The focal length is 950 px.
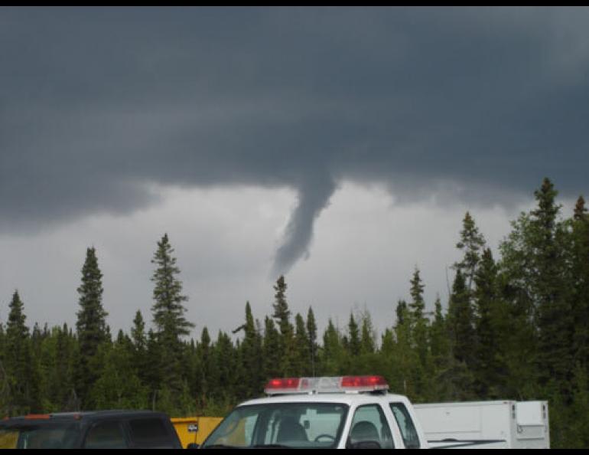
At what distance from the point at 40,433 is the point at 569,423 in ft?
179

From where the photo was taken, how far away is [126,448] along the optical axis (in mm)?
14023

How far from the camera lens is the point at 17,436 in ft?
43.5

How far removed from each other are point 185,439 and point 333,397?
11.5 meters

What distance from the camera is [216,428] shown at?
12.1 metres

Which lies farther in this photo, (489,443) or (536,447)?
(536,447)

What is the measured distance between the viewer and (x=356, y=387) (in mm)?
12500

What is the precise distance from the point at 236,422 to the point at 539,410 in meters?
15.1

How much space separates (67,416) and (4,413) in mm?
37489

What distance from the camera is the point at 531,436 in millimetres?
24922

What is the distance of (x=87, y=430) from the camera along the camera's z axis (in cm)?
1338

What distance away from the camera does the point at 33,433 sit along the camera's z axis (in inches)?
523

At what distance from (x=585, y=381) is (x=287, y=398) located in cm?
6201

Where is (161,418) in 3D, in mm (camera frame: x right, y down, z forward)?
(-2144, 3084, 15344)

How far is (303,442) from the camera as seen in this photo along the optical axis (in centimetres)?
1123

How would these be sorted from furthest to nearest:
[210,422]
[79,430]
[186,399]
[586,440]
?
[186,399], [586,440], [210,422], [79,430]

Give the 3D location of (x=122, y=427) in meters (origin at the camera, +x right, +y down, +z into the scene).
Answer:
(-2.59, 3.01, 14.34)

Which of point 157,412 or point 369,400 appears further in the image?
point 157,412

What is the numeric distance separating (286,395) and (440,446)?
155 inches

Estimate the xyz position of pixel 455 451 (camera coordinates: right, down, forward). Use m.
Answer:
(1.02, 1.42, 6.04)

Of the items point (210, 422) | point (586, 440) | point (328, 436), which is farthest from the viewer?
point (586, 440)

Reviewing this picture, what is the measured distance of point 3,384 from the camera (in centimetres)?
5300

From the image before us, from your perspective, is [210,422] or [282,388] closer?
[282,388]
